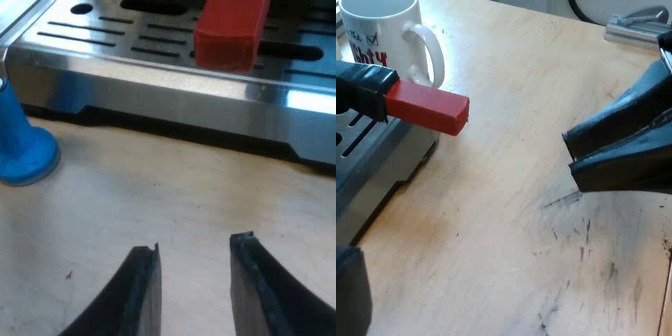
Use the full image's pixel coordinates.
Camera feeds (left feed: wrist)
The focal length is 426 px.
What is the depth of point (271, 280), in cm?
8.5
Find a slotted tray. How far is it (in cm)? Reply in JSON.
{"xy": [94, 31], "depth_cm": 32.6}
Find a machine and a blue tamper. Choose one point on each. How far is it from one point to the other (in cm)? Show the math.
Machine: at (185, 98), depth: about 28.6 cm
Blue tamper: at (14, 133), depth: about 28.9 cm
Offset across the image: about 11.7 cm
Depth offset = 28.9 - 28.6 = 0.3 cm
Distance = sqrt(offset across the image^2 + depth offset^2) = sqrt(11.7^2 + 0.3^2) = 11.7 cm
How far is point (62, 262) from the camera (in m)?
0.266
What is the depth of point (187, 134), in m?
0.319
